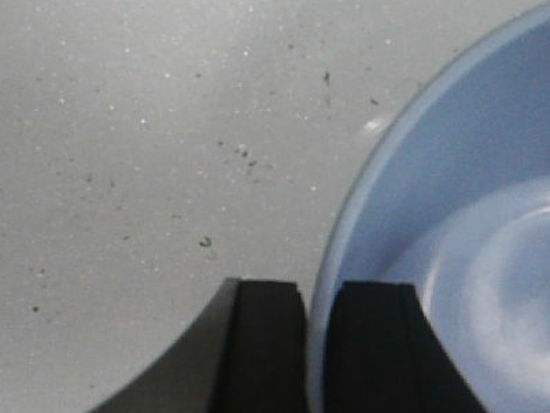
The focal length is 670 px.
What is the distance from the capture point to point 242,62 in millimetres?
166

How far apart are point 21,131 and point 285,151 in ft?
0.207

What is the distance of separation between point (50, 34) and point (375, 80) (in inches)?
3.13

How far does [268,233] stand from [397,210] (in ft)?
0.114

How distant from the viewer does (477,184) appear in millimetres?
153

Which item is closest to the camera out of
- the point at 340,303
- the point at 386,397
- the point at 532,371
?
the point at 386,397

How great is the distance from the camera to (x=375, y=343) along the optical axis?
9.8 cm

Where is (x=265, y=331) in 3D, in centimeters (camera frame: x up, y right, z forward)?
(-1.9, -0.1, 10.2)

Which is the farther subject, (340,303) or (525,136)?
(525,136)

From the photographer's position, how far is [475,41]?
167 millimetres

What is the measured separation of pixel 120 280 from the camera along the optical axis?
0.165 metres

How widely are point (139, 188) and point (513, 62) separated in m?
0.091

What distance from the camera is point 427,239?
15.6cm

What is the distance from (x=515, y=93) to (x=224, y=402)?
0.294ft

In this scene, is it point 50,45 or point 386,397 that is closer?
point 386,397

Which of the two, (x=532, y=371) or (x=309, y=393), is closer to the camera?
(x=309, y=393)

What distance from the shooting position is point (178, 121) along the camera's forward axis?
0.165 metres

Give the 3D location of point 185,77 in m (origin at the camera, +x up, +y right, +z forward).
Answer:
(0.032, -0.022, 0.166)

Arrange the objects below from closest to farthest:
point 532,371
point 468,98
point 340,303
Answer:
point 340,303 < point 468,98 < point 532,371

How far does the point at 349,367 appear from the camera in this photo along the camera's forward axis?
0.092m

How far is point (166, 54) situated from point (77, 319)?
6.7 centimetres

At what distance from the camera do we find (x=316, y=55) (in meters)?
0.166

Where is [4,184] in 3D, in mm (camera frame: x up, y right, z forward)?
(5, -64, 165)
